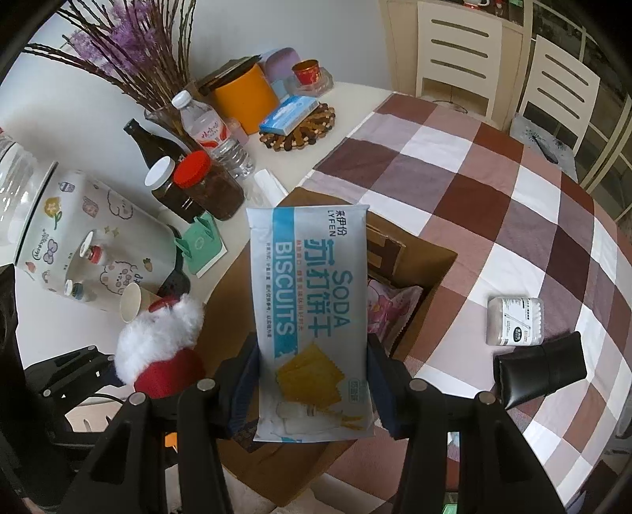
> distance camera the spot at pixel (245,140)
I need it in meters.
Its depth is about 0.488 meters.
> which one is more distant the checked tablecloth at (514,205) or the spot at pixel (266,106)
The farther one is the spot at pixel (266,106).
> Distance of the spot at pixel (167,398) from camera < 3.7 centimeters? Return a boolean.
False
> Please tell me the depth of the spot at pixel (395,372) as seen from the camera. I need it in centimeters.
It's 8.4 centimeters away.
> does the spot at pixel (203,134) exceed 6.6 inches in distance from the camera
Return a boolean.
True
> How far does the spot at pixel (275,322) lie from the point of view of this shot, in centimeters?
Roughly 10.4 centimeters.
